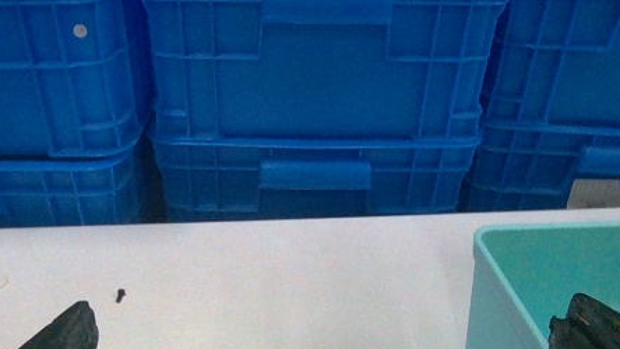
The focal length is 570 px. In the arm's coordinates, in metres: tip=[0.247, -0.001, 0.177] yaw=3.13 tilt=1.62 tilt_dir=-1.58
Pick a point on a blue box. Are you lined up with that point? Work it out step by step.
Blue box: at (506, 320)
Going straight down, the gripper lands: below the picture
Offset right in the picture ≈ 0.103 m
Offset up in the picture ≈ 0.139 m
Picture right, in the arm's axes = (cos(yaw), sin(yaw)) = (cos(3.13), sin(3.13)) = (-1.000, 0.012)
Picture up, in the arm's axes = (-sin(yaw), cos(yaw)) = (-0.012, -1.000)
Move = offset right · picture right + offset up · picture up = 0.103 · (-1.000, 0.012) + 0.139 · (-0.012, -1.000) = (-0.105, -0.138) m
Target = tip + move = (0.247, -0.001) + (-0.105, -0.138) = (0.142, -0.139) m
Length of the move = √((-0.105)² + (-0.138)²) = 0.173 m
Lined up (within 0.02 m)? 0.173 ≥ 0.02, so no
